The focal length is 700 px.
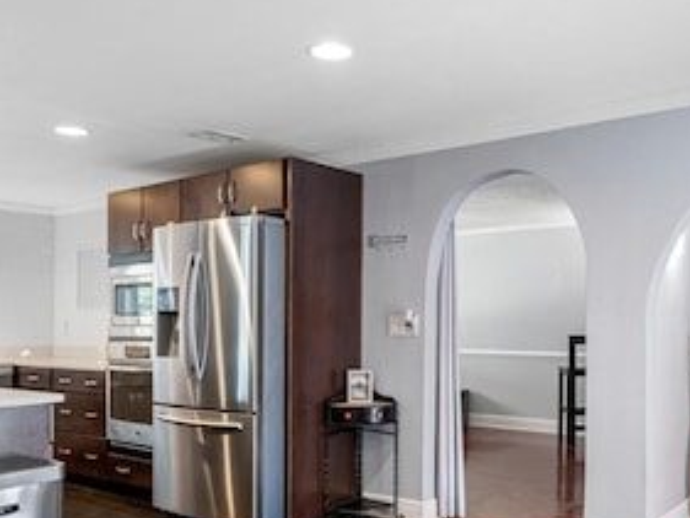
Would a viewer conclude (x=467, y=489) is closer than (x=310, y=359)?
No

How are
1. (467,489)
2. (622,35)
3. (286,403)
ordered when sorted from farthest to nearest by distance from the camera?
(467,489)
(286,403)
(622,35)

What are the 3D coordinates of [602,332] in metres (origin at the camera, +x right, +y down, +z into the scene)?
(1.40, 0.40, 3.65)

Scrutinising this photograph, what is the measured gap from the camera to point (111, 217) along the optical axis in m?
5.75

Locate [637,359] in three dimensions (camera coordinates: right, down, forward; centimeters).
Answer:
(154, 53, 352)

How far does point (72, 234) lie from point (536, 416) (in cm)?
548

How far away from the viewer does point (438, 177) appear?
176 inches

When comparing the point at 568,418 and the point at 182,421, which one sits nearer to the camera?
the point at 182,421

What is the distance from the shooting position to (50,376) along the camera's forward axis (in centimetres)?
610

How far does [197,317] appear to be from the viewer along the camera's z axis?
4.48 metres

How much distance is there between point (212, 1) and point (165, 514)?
11.1 ft

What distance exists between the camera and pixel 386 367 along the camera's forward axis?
4660mm

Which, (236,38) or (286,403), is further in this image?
(286,403)

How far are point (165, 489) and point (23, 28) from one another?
2.87 meters

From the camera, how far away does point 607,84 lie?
11.1 feet

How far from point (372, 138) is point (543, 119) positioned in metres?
1.11

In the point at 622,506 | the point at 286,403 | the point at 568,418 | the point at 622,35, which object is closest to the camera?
the point at 622,35

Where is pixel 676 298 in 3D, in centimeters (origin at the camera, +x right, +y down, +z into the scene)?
(213, 25, 428)

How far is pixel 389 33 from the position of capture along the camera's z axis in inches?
114

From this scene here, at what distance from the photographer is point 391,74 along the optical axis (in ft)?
11.1

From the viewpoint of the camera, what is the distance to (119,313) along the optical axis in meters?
5.65

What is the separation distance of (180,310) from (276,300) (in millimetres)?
692

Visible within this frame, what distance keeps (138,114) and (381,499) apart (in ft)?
9.19
